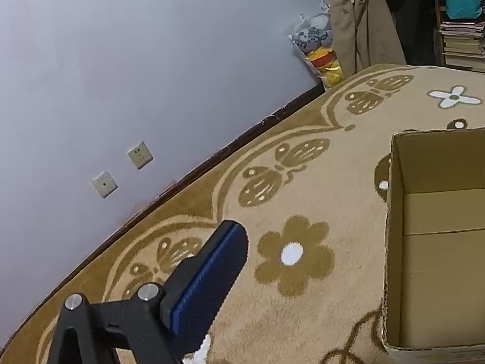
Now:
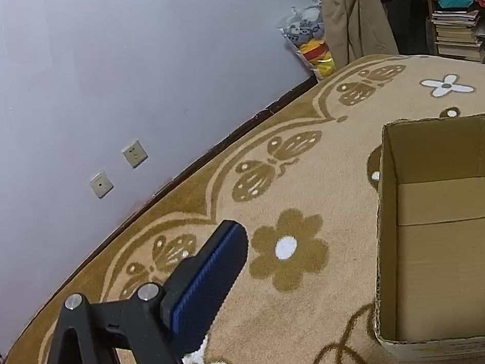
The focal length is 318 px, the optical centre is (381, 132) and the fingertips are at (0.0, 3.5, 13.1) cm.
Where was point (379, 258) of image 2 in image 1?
[387, 266]
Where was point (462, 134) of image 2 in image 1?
[469, 146]
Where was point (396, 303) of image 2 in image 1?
[400, 311]
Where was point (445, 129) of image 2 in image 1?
[452, 140]
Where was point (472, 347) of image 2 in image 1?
[473, 355]
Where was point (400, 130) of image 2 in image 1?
[408, 141]
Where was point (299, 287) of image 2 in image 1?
[303, 293]
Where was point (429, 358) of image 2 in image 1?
out of view
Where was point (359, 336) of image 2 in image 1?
[363, 343]
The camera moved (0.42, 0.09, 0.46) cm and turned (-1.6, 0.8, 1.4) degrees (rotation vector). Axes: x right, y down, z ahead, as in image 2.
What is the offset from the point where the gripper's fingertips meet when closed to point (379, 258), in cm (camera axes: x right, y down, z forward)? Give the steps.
In image 1: (387, 266)
Lens distortion: small
Corrected for the turn = (387, 266) rotated by (1.6, -0.8, -1.4) degrees = (386, 256)
Disparity in x = 386 - 379 = 7 px, too small to triangulate
Depth ≈ 24.5 cm
Right of the camera ≈ -0.1 cm
Down from the camera ≈ 10.3 cm
Offset = (right, down, depth) - fingertips = (-0.1, 10.3, 24.5) - (0.0, 3.5, 13.1) = (-0.1, 6.8, 11.4) cm
Between the fingers? no
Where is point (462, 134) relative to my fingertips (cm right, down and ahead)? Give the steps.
In image 1: (469, 146)
Lens distortion: small
Corrected for the turn = (469, 146) rotated by (1.6, -0.8, -1.4) degrees = (464, 135)
Disparity in x = 464 - 462 = 2 px, too small to triangulate
Depth ≈ 37.3 cm
Right of the camera ≈ 9.7 cm
Down from the camera ≈ 0.3 cm
Offset = (right, down, depth) - fingertips = (9.7, 0.3, 37.3) - (0.0, 3.5, 13.1) = (9.7, -3.2, 24.2) cm
Between the fingers? no
